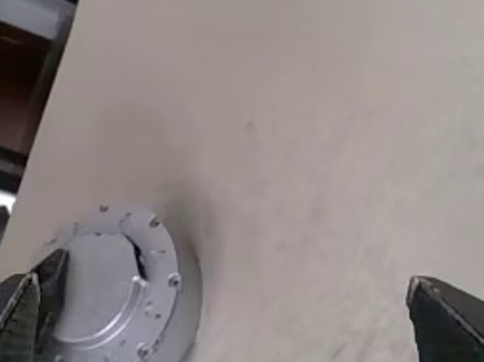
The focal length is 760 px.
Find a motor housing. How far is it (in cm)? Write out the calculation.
Position in the image: (113, 301)
Endpoints: (64, 296), (200, 309)
Size in the image = sqrt((200 - 64)**2 + (309 - 296)**2) = 137 px
Real size ~ 6.8 cm
Depth = focal length * real size / size in the image = 760 * 6.8 / 137 = 37.7 cm
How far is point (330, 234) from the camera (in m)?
0.29
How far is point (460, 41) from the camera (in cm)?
25.6
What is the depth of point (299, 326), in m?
0.29
